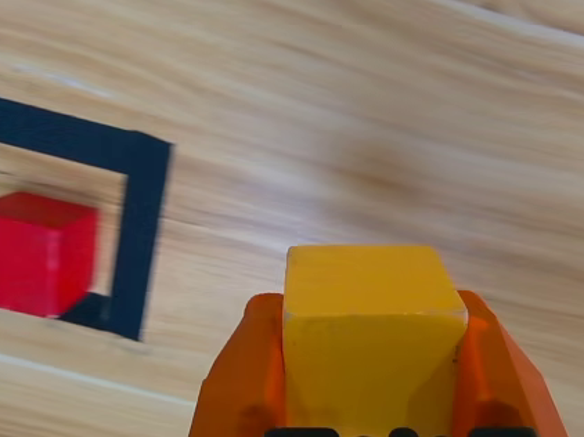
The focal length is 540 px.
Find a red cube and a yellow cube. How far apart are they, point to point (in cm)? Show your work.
Red cube: at (26, 246), depth ≈ 21.9 cm
Yellow cube: at (374, 313), depth ≈ 11.9 cm
Difference in the image plane ≈ 13.7 cm
Depth difference = 21.9 - 11.9 = 10.0 cm
Straight-line distance = sqrt(difference in the image plane^2 + depth difference^2) = sqrt(13.7^2 + 10.0^2) = 17.0 cm
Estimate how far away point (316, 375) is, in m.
0.125
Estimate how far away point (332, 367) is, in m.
0.124
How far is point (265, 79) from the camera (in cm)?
23.2
